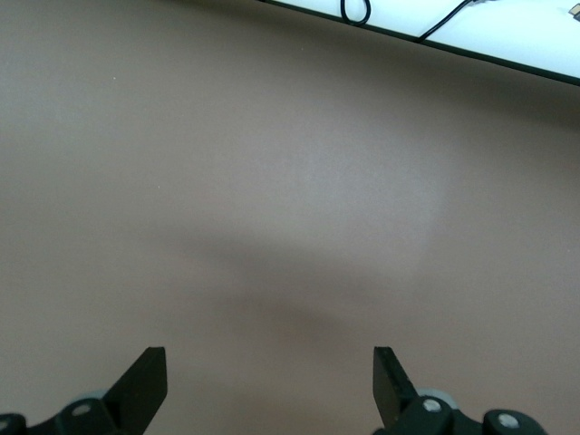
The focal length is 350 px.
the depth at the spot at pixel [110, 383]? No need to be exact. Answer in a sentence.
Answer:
Relative to the camera, the spot at pixel [110, 383] sits at a depth of 51 centimetres.
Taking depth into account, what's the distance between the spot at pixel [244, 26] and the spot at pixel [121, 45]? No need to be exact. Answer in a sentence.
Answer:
The actual distance between the spot at pixel [244, 26] and the spot at pixel [121, 45] is close to 18 centimetres.
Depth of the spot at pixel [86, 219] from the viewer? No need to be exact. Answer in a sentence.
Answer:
Measured from the camera, the spot at pixel [86, 219] is 51 centimetres away.
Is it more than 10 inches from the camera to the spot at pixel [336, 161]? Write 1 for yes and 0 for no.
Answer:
1
